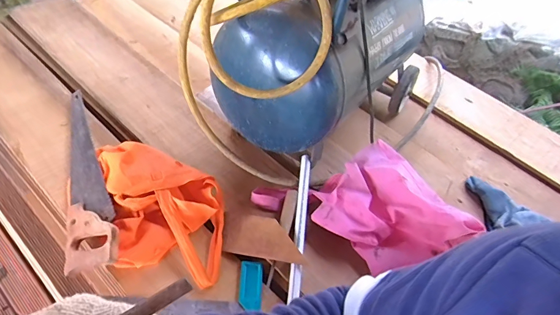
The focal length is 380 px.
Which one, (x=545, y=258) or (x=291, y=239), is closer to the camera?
(x=545, y=258)

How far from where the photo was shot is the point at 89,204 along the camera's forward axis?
2.389 feet

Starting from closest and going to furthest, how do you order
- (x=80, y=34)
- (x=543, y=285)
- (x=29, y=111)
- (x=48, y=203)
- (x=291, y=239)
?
(x=543, y=285), (x=291, y=239), (x=48, y=203), (x=29, y=111), (x=80, y=34)

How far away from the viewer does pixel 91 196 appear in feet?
2.42

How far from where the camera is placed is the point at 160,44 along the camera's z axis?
1.20 m

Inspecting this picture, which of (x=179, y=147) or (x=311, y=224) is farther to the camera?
(x=179, y=147)

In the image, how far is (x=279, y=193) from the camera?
2.625 ft

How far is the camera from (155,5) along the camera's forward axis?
135.6 centimetres

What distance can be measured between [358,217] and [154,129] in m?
0.53

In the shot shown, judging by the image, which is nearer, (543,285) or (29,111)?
(543,285)

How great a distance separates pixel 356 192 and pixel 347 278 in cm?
16.8

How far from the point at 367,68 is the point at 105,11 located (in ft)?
3.14

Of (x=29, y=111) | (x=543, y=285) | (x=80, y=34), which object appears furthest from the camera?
(x=80, y=34)

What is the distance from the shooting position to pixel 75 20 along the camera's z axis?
1190 millimetres

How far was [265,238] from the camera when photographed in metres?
0.73

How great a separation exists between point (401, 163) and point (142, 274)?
553mm

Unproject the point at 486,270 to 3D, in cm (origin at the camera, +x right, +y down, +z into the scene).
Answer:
(11.9, 6.5, 21.6)

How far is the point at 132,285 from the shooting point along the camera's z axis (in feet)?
2.22

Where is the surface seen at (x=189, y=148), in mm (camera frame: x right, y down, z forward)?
(-213, -21, 886)

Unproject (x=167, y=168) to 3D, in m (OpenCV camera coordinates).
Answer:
(-0.232, 0.022, 0.777)

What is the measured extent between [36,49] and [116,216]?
0.69 metres

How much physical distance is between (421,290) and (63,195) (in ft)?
2.45

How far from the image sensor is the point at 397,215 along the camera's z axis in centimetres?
72.2
